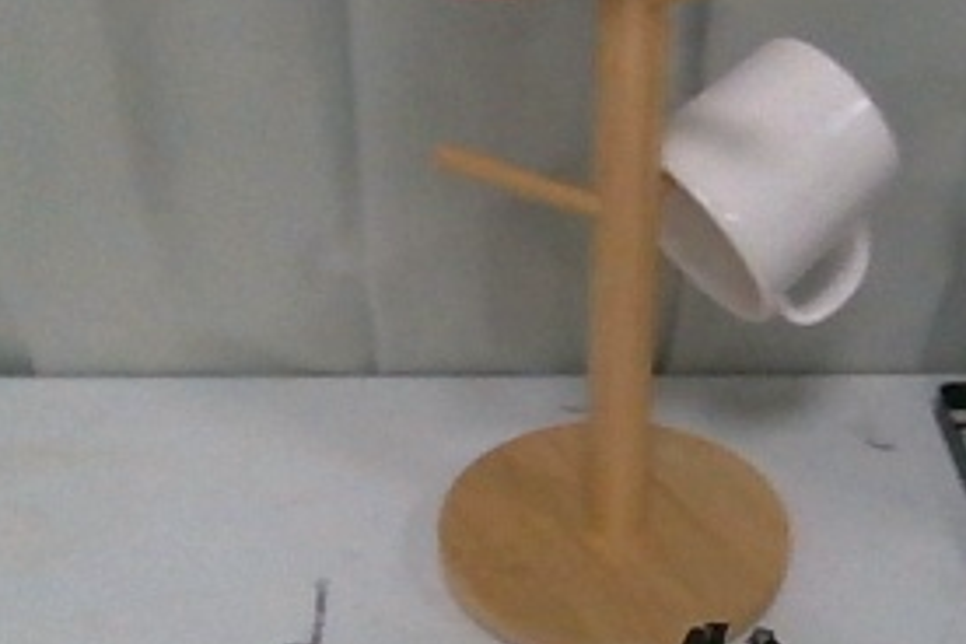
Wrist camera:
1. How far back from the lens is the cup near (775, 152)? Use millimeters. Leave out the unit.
432
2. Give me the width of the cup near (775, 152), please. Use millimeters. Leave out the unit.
88
